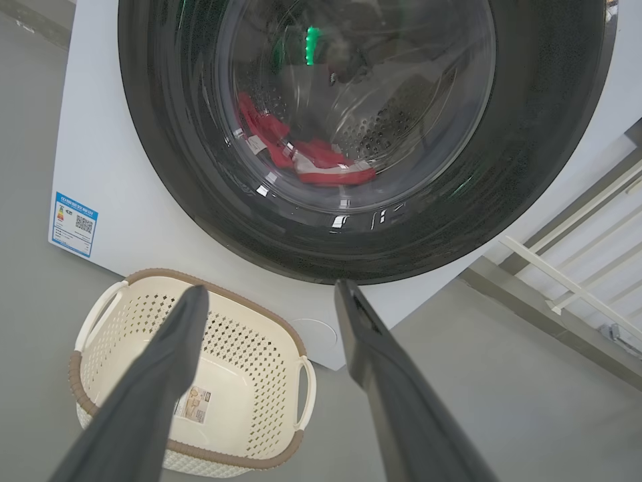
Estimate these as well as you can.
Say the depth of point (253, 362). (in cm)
~52.9cm
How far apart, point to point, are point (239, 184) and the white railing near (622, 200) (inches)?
~56.3in
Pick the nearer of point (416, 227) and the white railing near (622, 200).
Point (416, 227)
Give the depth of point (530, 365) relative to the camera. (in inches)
~47.2in
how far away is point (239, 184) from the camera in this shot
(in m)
~0.388m
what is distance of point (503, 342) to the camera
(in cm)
~121.2cm
